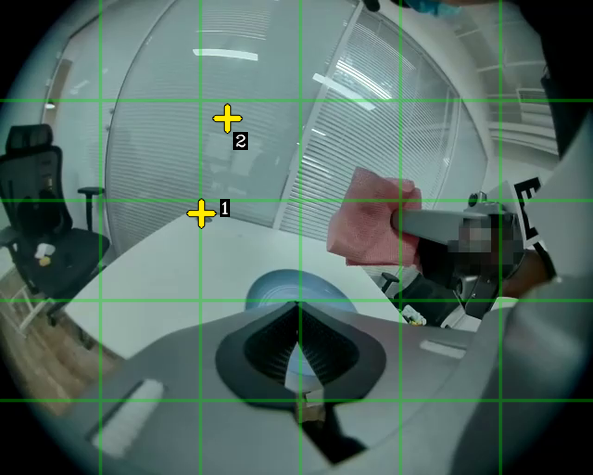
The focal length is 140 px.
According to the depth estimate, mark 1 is 530 millimetres from the camera.
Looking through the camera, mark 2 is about 445 millimetres away.
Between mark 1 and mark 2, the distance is 422 millimetres.
